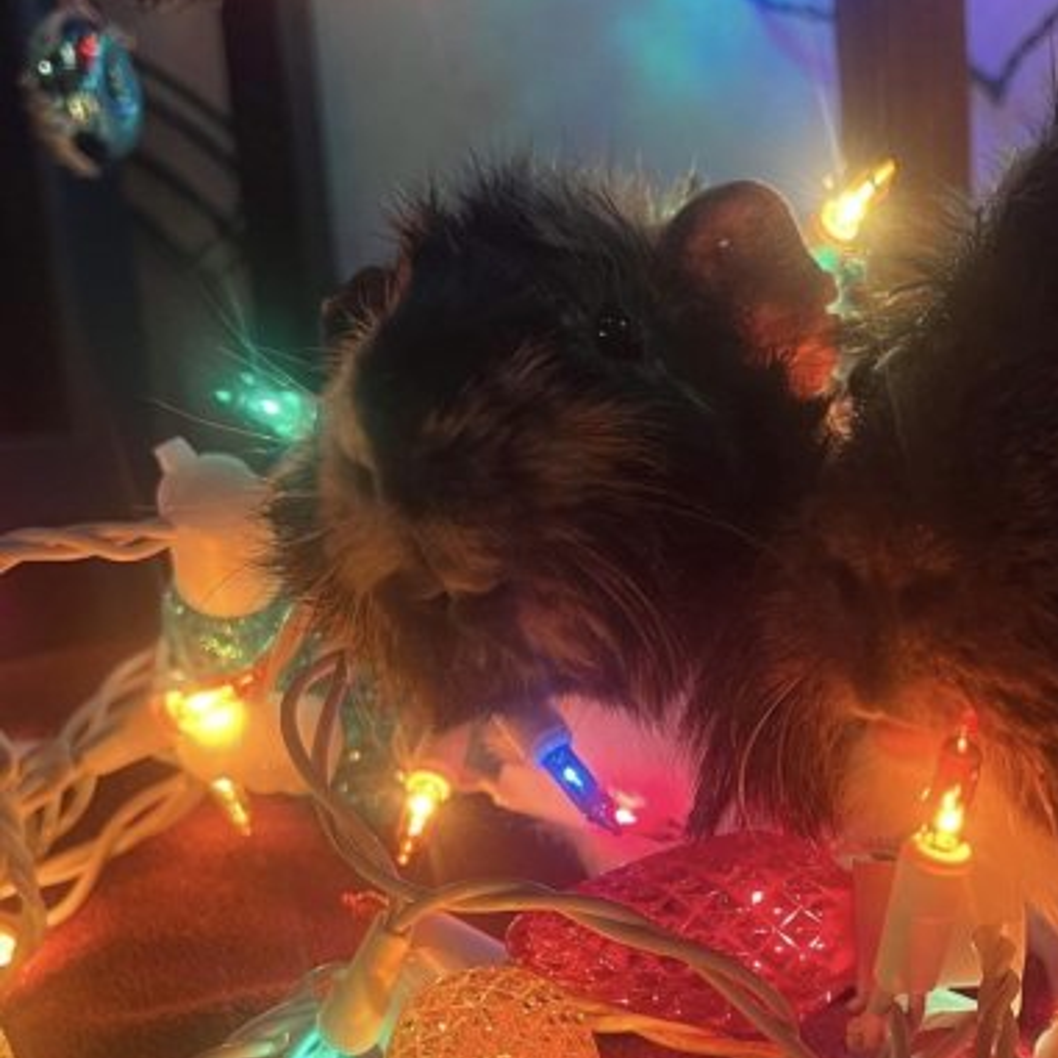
the blue and white ornament seen at (81, 90) → the spot at (551, 481) length (inches): 11.4
closer to camera (the spot at (984, 553) vs the blue and white ornament seen at (81, 90)): spot at (984, 553)
sensor-to-spot at (506, 459) distance (inches): 14.1
depth at the spot at (504, 506) (inches): 14.2
viewer distance to the spot at (551, 481) (inches): 14.2
the spot at (506, 459) → the spot at (504, 506) length (inches): 0.3
